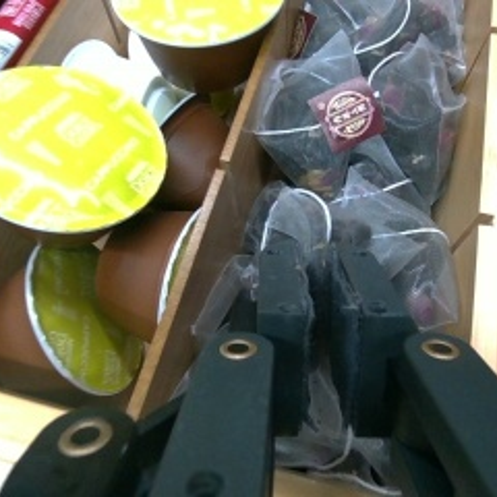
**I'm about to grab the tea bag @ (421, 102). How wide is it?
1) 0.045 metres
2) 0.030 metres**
2) 0.030 metres

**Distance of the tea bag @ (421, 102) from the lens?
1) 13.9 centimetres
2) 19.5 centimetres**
1) 13.9 centimetres

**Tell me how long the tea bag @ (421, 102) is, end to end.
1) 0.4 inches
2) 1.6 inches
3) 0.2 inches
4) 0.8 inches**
2) 1.6 inches

